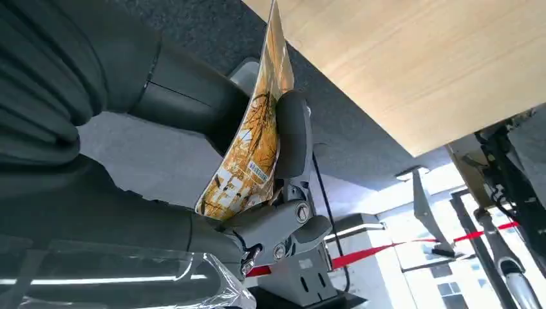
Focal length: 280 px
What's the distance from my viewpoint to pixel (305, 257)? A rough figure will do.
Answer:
97 cm.
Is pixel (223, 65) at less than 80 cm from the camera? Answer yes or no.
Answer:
No.
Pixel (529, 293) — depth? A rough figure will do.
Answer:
135 cm.
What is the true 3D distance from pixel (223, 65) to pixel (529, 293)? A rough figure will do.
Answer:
181 cm.
